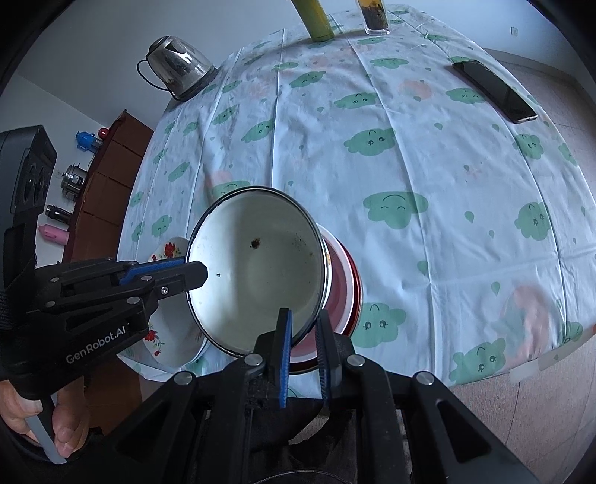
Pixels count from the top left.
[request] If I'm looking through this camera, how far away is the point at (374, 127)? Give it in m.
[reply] about 0.258 m
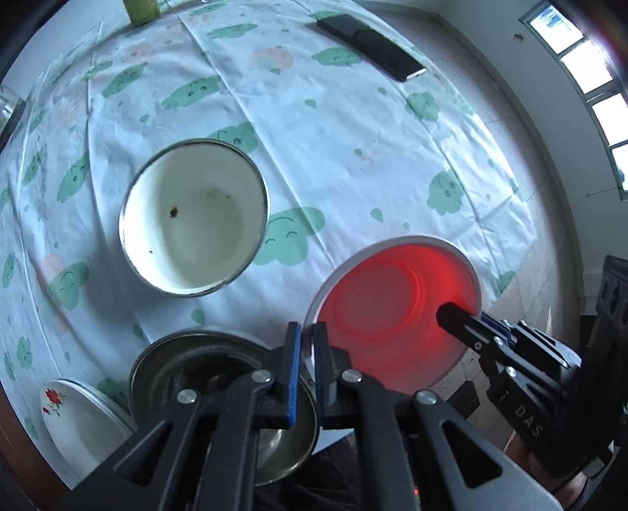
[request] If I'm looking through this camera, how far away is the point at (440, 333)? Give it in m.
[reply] about 0.149 m
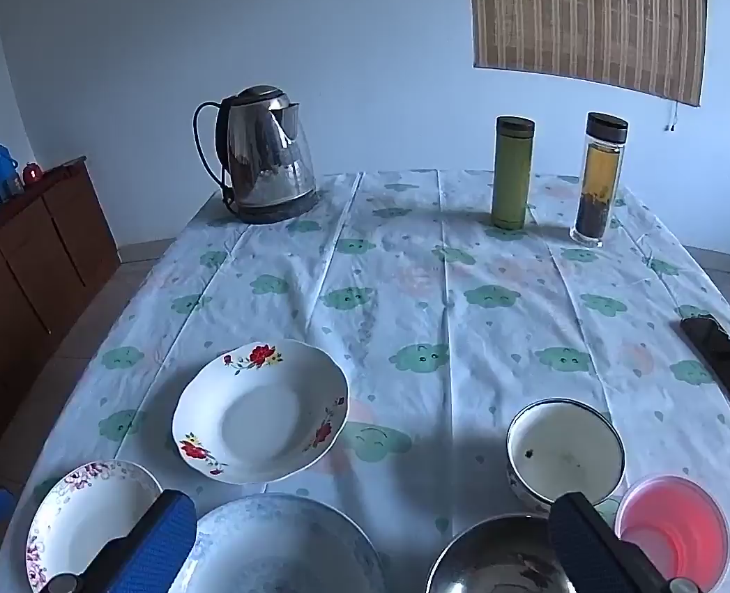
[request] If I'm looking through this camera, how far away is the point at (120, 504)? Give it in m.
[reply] about 0.340 m
